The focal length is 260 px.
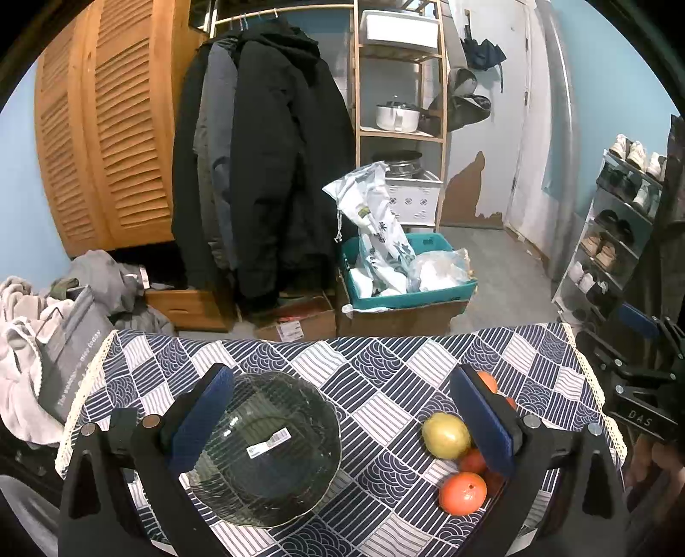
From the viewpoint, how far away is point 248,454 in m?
0.30

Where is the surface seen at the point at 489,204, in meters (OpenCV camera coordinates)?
(0.925, -0.527, 1.408)

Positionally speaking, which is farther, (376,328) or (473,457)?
(376,328)

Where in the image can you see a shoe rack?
(621, 223)

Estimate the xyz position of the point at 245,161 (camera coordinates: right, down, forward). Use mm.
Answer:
(-198, -261, 472)

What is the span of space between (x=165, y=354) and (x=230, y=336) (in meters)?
0.46

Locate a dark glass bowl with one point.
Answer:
(266, 446)

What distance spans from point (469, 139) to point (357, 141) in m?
0.93

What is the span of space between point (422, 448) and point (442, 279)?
0.44 meters

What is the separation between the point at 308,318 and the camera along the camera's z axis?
2.515 ft

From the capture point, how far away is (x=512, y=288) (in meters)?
1.05

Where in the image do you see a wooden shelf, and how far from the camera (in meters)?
(400, 136), 0.686 meters

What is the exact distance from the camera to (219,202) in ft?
1.69

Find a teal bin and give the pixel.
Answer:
(407, 296)

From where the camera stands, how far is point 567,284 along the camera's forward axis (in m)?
0.88

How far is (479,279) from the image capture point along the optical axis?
43.30 inches

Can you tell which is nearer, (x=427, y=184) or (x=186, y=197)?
(x=186, y=197)

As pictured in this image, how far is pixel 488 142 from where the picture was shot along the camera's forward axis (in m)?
1.17

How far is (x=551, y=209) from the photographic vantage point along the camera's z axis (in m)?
1.07

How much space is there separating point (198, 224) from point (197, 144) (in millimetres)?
193

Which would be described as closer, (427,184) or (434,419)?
(434,419)

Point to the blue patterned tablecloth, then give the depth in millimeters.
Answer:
(385, 377), 415 millimeters
